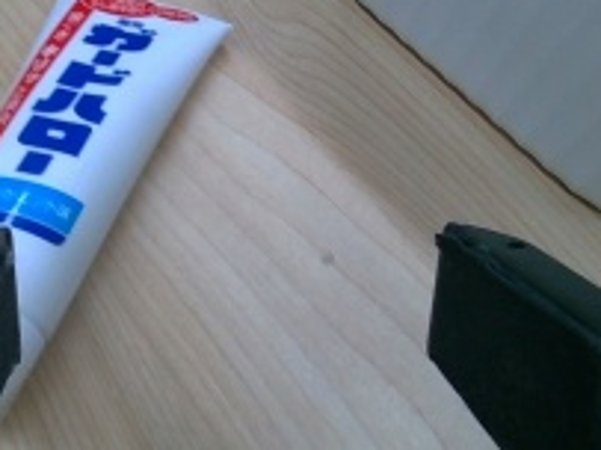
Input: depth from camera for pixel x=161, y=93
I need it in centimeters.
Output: 19.0 cm
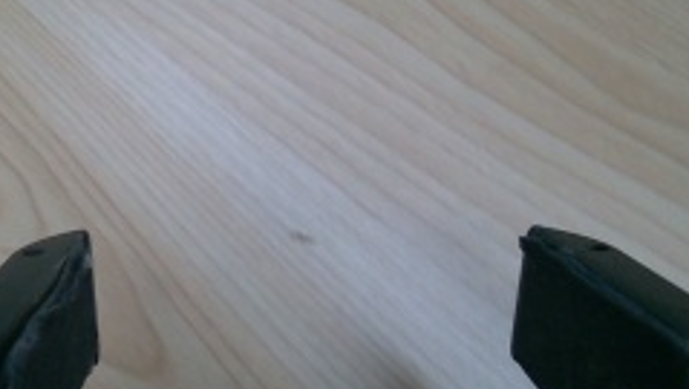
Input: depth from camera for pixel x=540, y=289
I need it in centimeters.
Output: 9.4 cm
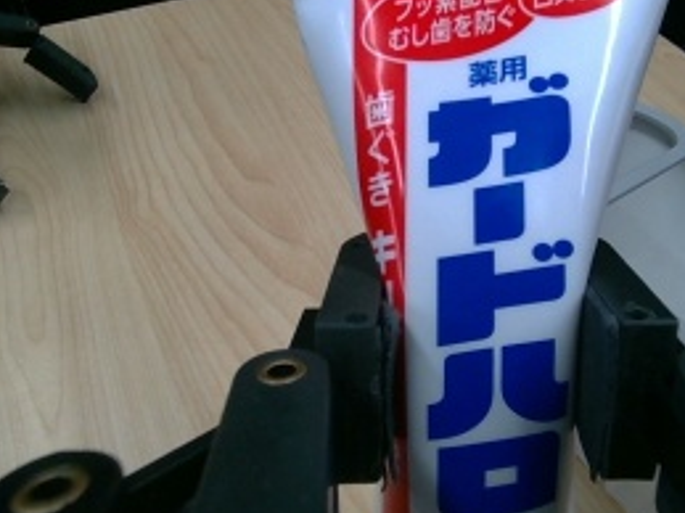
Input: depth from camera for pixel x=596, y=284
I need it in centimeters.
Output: 7.7 cm
